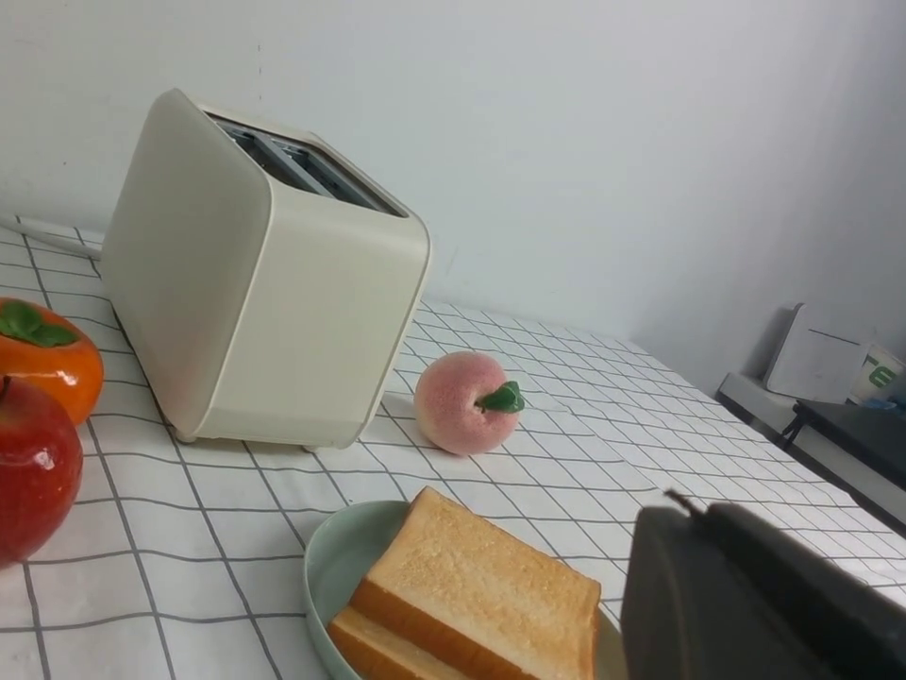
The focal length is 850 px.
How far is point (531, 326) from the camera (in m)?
1.04
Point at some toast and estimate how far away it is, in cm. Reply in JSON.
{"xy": [478, 601], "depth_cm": 39.5}
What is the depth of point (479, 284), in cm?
101.6
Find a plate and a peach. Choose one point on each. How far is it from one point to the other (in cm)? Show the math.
Plate: at (352, 536), depth ≈ 44.5 cm
Peach: at (470, 404), depth ≈ 59.1 cm
Gap in the image plane ≈ 10.0 cm
Depth gap = 59.1 − 44.5 = 14.6 cm
Total distance = √(gap in the image plane² + depth gap²) = √(10.0² + 14.6²) = 17.7 cm
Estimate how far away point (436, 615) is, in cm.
36.9
